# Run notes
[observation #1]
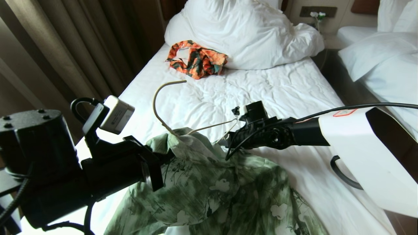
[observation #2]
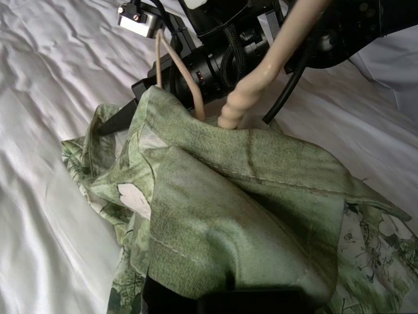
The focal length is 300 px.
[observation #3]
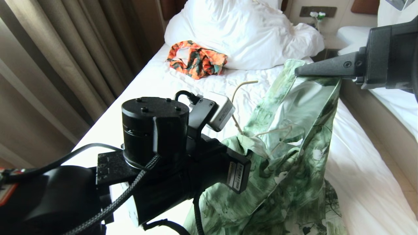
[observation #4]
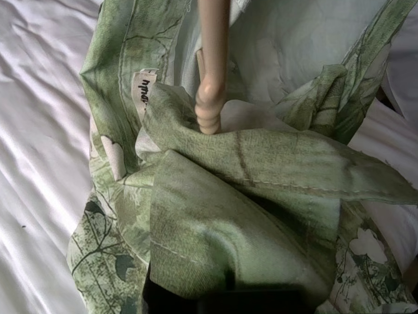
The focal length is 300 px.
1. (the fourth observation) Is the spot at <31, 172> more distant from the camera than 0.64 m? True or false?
False.
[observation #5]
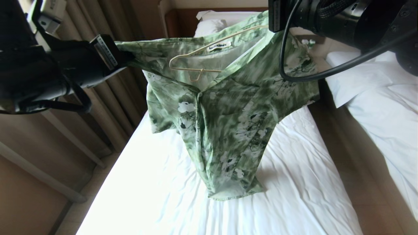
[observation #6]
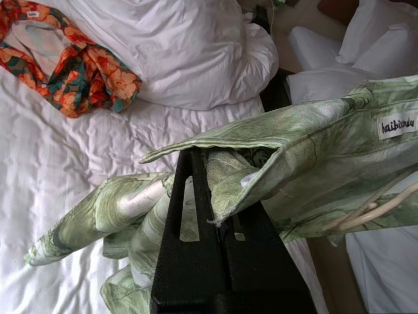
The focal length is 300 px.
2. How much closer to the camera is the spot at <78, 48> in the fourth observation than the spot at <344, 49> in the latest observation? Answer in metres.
1.565 m.
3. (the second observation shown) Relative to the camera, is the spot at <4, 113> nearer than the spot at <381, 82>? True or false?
True.
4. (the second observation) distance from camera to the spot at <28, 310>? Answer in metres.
Roughly 0.257 m.
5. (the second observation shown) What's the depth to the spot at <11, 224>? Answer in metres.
Roughly 0.291 m.
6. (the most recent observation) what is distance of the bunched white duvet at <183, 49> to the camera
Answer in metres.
Roughly 0.910 m.
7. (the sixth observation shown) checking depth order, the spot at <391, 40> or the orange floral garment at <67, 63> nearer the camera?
The orange floral garment at <67, 63>.
